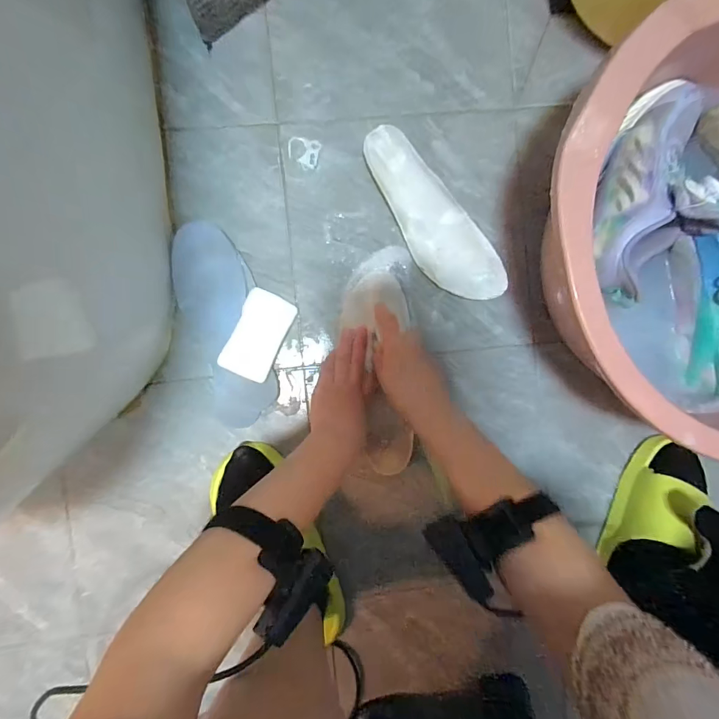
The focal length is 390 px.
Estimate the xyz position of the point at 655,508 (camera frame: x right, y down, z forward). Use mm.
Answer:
(366, 184, 485)

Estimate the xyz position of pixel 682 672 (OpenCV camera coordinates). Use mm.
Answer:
(183, 178, 222)

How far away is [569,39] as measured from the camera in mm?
504

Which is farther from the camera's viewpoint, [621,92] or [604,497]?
[604,497]

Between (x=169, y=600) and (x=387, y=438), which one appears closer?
(x=169, y=600)

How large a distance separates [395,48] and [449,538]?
559 mm

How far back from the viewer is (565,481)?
52.4 centimetres

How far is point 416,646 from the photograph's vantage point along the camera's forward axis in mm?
503

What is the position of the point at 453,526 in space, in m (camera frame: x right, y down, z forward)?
(0.084, 0.150, 0.351)

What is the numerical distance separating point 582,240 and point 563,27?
368mm

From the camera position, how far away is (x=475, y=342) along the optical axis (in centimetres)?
50.4

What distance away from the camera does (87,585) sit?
19.23 inches

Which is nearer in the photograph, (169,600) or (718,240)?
(169,600)

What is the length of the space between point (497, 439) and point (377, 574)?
0.239 metres

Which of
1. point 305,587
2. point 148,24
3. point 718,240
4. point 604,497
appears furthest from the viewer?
point 604,497

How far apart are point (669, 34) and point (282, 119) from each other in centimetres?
37.9

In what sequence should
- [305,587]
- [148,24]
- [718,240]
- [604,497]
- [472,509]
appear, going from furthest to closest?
[604,497] > [148,24] > [718,240] > [472,509] > [305,587]

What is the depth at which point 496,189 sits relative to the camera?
50.1 centimetres

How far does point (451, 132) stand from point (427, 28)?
0.128 metres

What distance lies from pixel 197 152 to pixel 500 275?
39.2 cm

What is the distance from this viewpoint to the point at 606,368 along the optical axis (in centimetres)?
35.2

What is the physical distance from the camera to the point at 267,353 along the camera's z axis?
0.478 meters

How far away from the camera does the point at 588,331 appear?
34.8cm
